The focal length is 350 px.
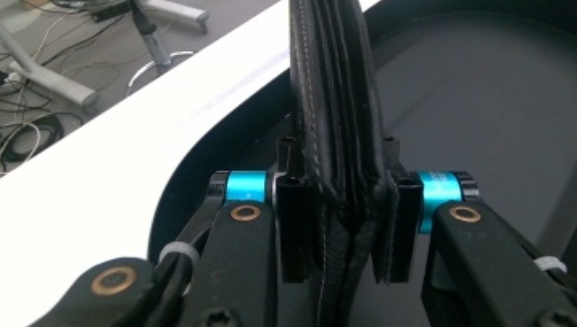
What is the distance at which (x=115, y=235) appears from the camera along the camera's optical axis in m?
0.181

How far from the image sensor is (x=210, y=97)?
0.245 meters

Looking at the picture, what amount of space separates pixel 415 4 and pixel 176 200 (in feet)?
0.688

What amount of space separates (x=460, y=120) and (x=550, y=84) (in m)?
0.064

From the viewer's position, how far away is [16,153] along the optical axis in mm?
1162

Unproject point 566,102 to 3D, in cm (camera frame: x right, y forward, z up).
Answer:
(15.9, 19.1, 3.5)

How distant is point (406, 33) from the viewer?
9.71 inches

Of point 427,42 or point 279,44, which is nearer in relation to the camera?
point 427,42

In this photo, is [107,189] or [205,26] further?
[205,26]

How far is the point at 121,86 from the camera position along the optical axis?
1.323 meters

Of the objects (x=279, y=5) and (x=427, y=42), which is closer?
(x=427, y=42)

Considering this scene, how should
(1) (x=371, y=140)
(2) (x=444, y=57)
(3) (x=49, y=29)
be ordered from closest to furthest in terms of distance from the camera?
1. (1) (x=371, y=140)
2. (2) (x=444, y=57)
3. (3) (x=49, y=29)

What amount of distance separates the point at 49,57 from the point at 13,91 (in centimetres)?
21.9

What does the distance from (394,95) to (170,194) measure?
142mm

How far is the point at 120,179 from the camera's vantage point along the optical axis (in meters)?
0.205

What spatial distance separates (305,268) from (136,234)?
0.119 metres

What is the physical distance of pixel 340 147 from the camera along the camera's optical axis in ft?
0.248

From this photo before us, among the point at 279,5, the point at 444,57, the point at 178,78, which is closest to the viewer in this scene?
the point at 444,57

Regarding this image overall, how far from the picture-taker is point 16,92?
4.529ft

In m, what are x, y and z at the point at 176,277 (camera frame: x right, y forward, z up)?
(-0.021, 0.066, -0.021)

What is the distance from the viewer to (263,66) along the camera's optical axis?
0.857 feet

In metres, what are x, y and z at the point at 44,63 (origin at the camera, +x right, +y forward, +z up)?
(-1.017, 1.493, 0.418)

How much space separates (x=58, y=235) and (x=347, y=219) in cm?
17.3
